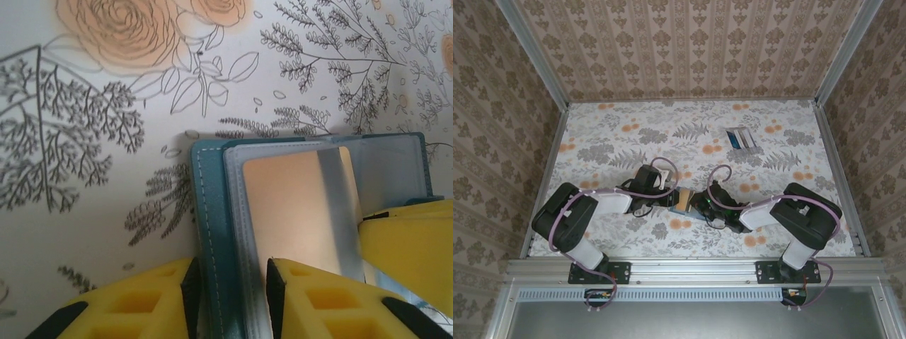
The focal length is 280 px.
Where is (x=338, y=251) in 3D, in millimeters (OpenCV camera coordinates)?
(45, 34, 114)

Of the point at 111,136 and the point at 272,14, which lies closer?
the point at 111,136

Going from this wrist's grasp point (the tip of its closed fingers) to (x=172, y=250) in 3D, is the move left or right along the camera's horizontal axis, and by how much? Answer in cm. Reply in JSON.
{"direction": "left", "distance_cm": 2.1}

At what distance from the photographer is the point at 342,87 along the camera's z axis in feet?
0.48

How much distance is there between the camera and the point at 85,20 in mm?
86

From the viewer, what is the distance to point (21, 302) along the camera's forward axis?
72mm

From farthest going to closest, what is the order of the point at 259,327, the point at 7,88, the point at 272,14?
1. the point at 272,14
2. the point at 259,327
3. the point at 7,88

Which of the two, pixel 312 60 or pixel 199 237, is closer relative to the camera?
pixel 199 237

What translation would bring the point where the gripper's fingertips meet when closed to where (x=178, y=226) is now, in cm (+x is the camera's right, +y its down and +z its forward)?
(-1.9, -1.5, 0.2)

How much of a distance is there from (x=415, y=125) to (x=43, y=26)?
0.21 meters

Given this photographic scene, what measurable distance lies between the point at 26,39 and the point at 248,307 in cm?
10.8

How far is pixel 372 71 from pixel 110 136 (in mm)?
154

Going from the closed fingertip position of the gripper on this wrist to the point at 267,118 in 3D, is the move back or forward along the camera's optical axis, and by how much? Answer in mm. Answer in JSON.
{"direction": "forward", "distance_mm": 26}

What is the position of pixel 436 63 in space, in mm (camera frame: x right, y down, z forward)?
(159, -82, 209)

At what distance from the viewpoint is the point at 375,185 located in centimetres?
13.9

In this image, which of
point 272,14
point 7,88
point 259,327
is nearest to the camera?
point 7,88

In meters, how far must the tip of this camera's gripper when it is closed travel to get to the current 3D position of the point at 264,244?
0.01

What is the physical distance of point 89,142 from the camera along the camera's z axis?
83mm

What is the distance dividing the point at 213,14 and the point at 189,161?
0.06 metres

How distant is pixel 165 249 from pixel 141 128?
4.1 centimetres

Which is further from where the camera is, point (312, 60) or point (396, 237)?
point (312, 60)

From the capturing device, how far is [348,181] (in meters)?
0.12

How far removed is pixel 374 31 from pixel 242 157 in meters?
0.14

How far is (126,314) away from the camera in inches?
2.26

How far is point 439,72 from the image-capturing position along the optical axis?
8.31 inches

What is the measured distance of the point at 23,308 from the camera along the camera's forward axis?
72 mm

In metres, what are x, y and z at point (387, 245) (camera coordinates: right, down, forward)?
(0.062, 0.030, 0.107)
